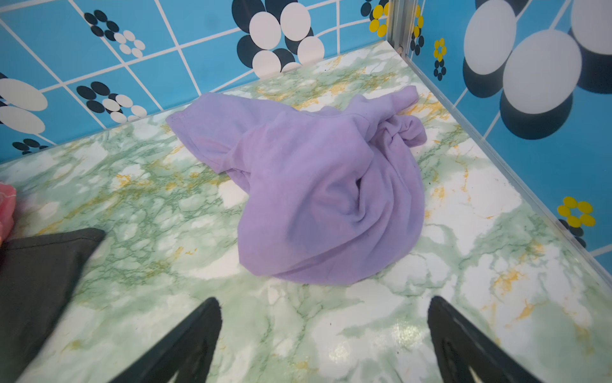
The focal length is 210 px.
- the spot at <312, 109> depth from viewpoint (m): 0.336
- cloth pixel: <324, 186>
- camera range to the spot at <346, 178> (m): 0.190
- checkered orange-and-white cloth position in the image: not in the image
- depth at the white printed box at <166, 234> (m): not in view
